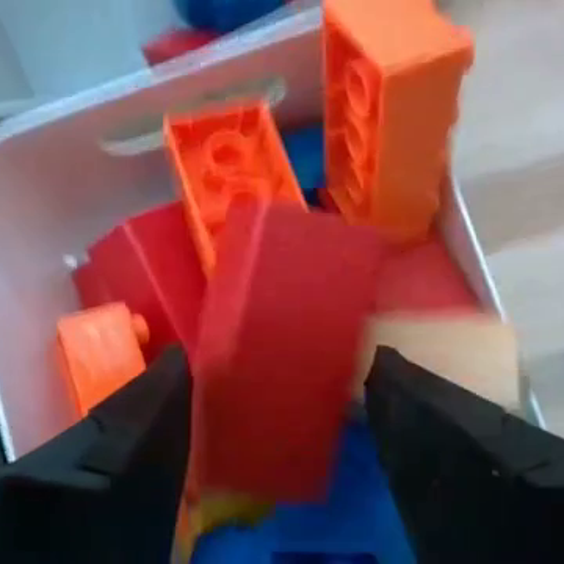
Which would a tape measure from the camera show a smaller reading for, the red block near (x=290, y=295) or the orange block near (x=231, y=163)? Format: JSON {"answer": "the red block"}
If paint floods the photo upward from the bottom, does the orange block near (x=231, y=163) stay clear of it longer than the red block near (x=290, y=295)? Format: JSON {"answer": "yes"}
